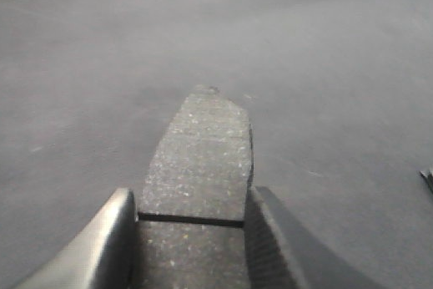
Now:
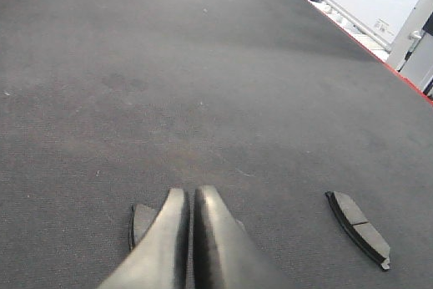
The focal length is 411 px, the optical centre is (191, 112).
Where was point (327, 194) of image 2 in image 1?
[422, 174]
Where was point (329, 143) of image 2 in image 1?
[411, 104]
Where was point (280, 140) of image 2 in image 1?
[350, 118]
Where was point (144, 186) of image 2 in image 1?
hidden
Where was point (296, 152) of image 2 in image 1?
[373, 128]
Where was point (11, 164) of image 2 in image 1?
[53, 233]
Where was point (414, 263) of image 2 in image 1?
out of view
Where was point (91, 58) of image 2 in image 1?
[117, 76]
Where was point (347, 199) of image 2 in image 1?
out of view
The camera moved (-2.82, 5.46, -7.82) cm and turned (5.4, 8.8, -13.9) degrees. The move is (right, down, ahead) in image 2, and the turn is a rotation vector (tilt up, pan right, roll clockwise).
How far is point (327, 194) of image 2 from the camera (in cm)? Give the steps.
Same point in image 1: (422, 174)
Lens distortion: small
With the camera's turn undone = (422, 174) rotated by (-5.4, -8.8, 13.9) degrees = (325, 253)
Disparity in y = 253 - 194 = 59 px
Pixels from centre = 253 - 112 = 141 px
Depth = (focal length * move down - pixels from centre * move ahead) / disparity = (411 * 5.46 - 141 * (-7.82)) / 59 = (2244.06 - (-1102.62)) / 59 = 3346.68 / 59 = 56.7 cm
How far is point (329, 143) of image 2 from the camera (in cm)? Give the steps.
Same point in image 1: (411, 104)
Lens distortion: small
With the camera's turn undone = (411, 104) rotated by (-5.4, -8.8, 13.9) degrees = (329, 185)
Disparity in y = 185 - 143 = 42 px
Pixels from centre = 185 - 112 = 73 px
Depth = (focal length * move down - pixels from centre * move ahead) / disparity = (411 * 5.46 - 73 * (-7.82)) / 42 = (2244.06 - (-570.86)) / 42 = 2814.92 / 42 = 67.0 cm
